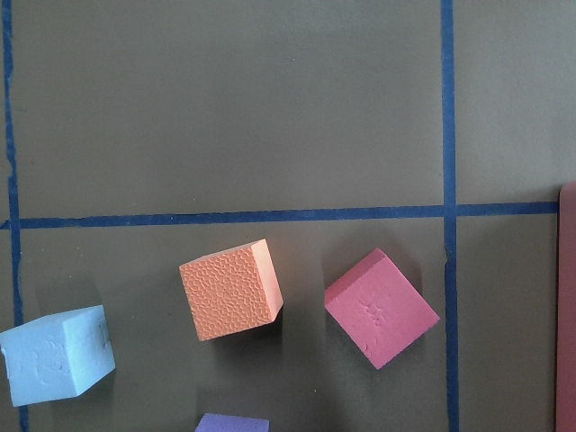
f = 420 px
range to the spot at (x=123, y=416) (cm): 39.1
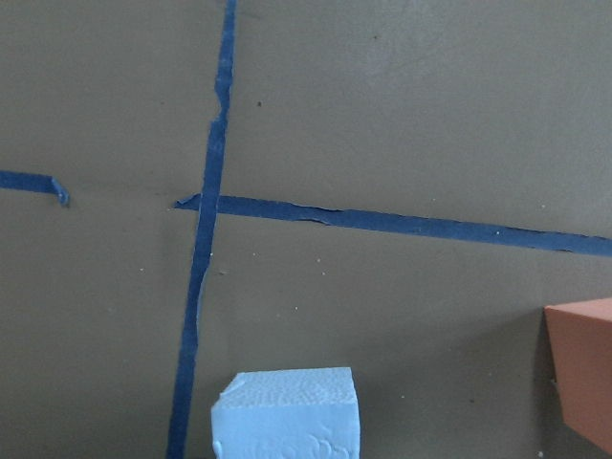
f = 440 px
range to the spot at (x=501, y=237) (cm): 23.3
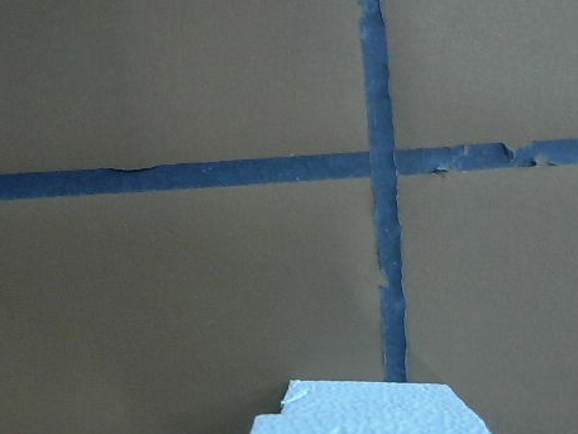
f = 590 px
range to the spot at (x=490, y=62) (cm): 22.8
